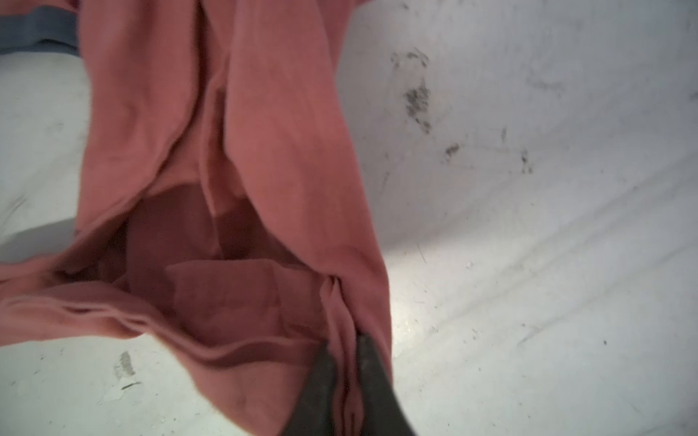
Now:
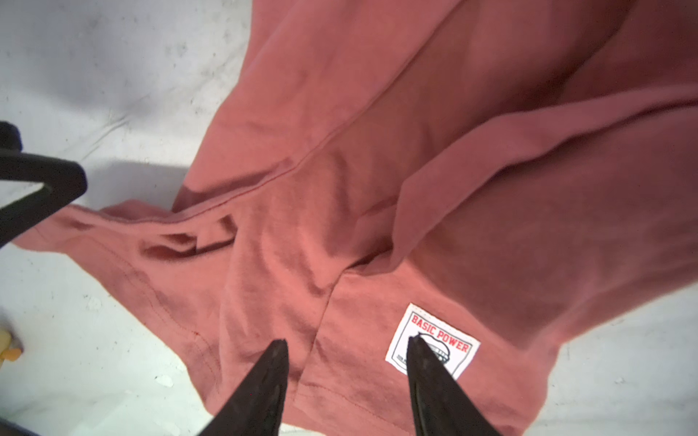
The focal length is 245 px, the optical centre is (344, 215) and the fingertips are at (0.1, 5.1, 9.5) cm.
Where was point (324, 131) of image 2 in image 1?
[163, 143]
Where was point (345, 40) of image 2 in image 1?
[154, 77]
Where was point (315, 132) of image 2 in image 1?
[157, 146]
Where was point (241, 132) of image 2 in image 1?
[104, 167]
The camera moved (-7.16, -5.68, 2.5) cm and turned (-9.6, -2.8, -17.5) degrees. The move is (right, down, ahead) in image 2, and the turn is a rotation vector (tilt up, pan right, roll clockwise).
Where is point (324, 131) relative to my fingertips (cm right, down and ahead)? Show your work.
In image 1: (163, 143)
Lens distortion: small
Corrected for the turn = (163, 143) rotated by (9.6, 2.8, 17.5) degrees = (204, 46)
Disparity in x = 204 − 324 = -120 px
Pixels from centre = 204 − 344 = -140 px
Depth = (focal length × move right − pixels from centre × move ahead) ÷ disparity = (245 × (-7.16) − (-140) × 2.5) ÷ (-120) = (-1754.2 − (-350)) ÷ (-120) = -1404.2 ÷ (-120) = 11.7 cm
Right of the camera ≈ -0.9 cm
Down from the camera ≈ -3.7 cm
From the fingertips = (right, down, depth) − fingertips = (-0.9, -3.7, 11.7) − (0.1, 5.1, 9.5) = (-1.0, -8.8, 2.2) cm
Between the fingers? no
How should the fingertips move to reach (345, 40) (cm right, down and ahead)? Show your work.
In image 1: (154, 77)
Lens distortion: small
Corrected for the turn = (154, 77) rotated by (9.6, 2.8, 17.5) degrees = (209, -34)
Disparity in x = 209 − 345 = -136 px
Pixels from centre = 209 − 344 = -135 px
Depth = (focal length × move right − pixels from centre × move ahead) ÷ disparity = (245 × (-7.16) − (-135) × 2.5) ÷ (-136) = (-1754.2 − (-337.5)) ÷ (-136) = -1416.7 ÷ (-136) = 10.4 cm
Right of the camera ≈ 0.0 cm
Down from the camera ≈ -6.9 cm
From the fingertips = (right, down, depth) − fingertips = (0.0, -6.9, 10.4) − (0.1, 5.1, 9.5) = (-0.1, -12.0, 0.9) cm
Between the fingers? no
